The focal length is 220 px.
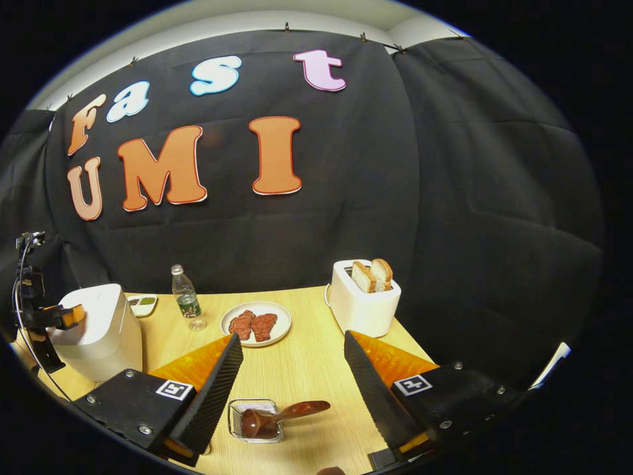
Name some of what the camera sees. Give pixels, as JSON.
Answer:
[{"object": "wire holder", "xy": [255, 419]}]

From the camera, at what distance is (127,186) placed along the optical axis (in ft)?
1.751

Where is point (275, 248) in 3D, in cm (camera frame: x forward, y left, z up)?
(71.7, 14.1, -4.3)

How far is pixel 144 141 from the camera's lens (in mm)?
498

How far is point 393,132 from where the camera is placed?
26.58 inches

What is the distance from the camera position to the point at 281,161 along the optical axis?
0.633m

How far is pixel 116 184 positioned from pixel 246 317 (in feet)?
2.511

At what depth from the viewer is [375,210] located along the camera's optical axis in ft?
2.433

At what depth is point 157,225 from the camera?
2.002ft

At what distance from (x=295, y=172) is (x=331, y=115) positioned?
0.899ft

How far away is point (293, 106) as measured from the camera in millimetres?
586

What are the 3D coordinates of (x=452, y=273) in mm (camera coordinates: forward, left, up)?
(636, -491, -139)

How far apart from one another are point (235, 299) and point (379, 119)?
0.918m

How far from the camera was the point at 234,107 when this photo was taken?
1.788 ft

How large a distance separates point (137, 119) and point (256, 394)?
3.456 feet

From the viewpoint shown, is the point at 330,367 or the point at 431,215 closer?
the point at 330,367

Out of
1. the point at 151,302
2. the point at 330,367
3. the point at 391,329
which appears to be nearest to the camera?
the point at 330,367
